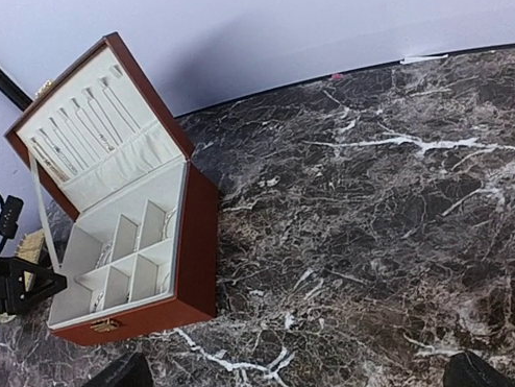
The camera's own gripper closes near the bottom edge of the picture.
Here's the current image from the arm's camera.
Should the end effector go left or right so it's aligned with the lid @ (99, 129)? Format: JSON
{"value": "left"}
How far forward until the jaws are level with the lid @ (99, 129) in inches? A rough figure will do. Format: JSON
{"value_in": 13}
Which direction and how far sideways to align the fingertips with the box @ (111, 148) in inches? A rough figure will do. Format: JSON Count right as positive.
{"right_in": -9}
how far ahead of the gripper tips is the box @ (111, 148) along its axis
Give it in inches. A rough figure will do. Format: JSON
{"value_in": 13}
